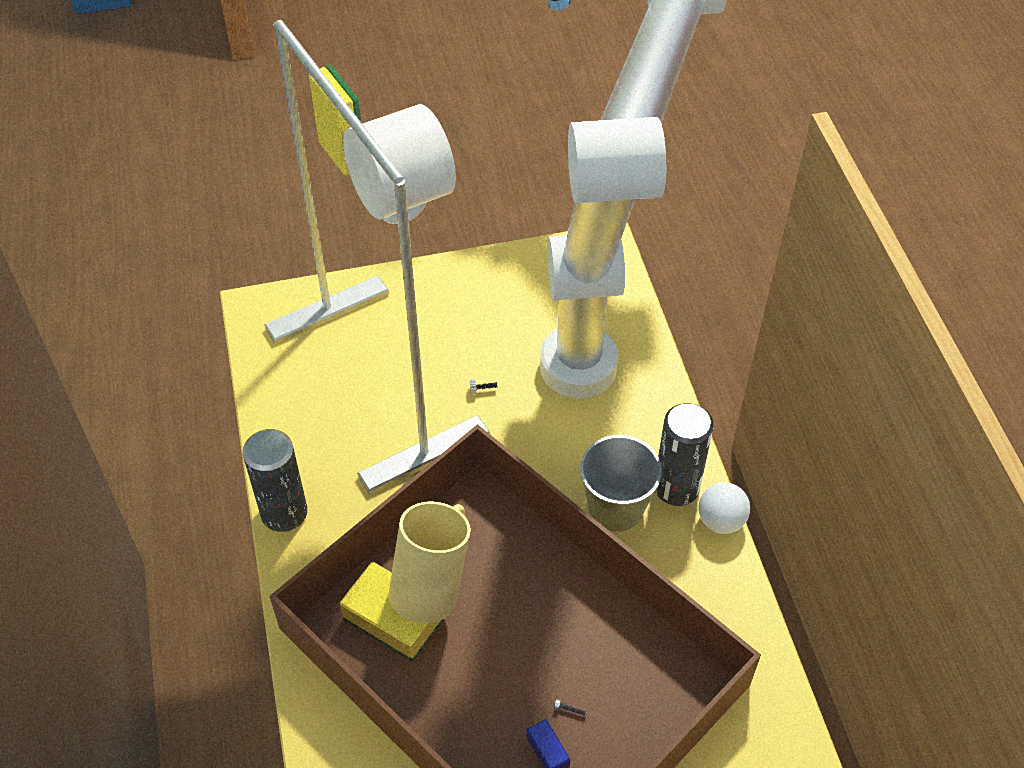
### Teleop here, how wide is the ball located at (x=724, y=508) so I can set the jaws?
About 0.06 m, judging by the image.

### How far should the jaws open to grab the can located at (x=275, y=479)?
Roughly 0.05 m.

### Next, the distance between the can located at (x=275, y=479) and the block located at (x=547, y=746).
Roughly 0.39 m.

